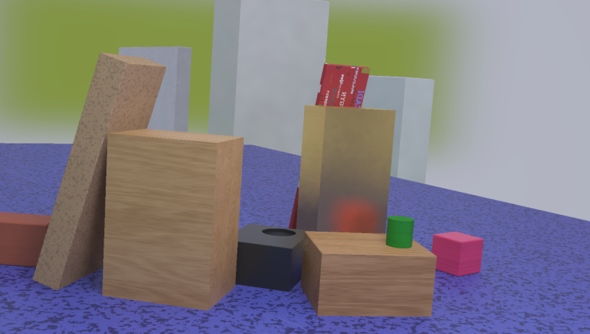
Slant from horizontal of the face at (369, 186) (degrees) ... 90°
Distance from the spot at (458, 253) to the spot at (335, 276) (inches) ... 8.0 in
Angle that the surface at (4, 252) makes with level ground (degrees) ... 90°
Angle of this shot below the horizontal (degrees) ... 7°
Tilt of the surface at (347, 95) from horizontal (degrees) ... 77°
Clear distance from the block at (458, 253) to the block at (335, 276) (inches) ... 3.4 in
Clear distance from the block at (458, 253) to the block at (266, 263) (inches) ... 5.5 in
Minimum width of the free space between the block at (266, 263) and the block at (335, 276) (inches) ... 0.2 in
